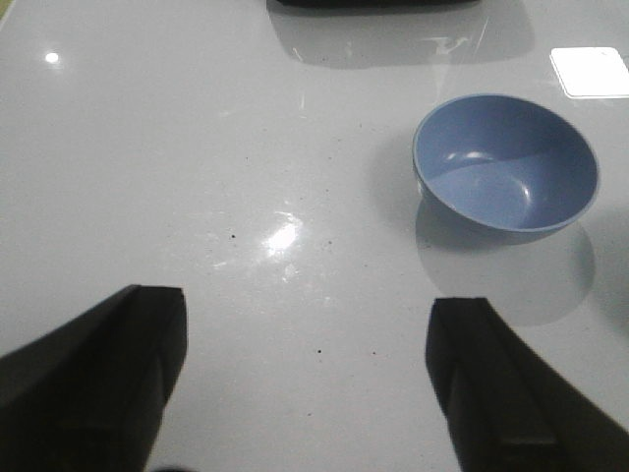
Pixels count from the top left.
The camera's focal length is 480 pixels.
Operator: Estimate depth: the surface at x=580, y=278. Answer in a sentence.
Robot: The surface at x=580, y=278 appears at a camera distance of 0.363 m.
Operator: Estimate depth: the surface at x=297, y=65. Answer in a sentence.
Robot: The surface at x=297, y=65 appears at a camera distance of 0.508 m.
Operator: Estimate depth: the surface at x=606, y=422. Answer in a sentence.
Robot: The surface at x=606, y=422 appears at a camera distance of 0.072 m.
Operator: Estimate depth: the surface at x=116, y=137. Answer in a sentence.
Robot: The surface at x=116, y=137 appears at a camera distance of 0.454 m.
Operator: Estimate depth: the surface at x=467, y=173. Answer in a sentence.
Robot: The surface at x=467, y=173 appears at a camera distance of 0.419 m.
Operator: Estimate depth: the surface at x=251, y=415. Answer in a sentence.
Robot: The surface at x=251, y=415 appears at a camera distance of 0.312 m.
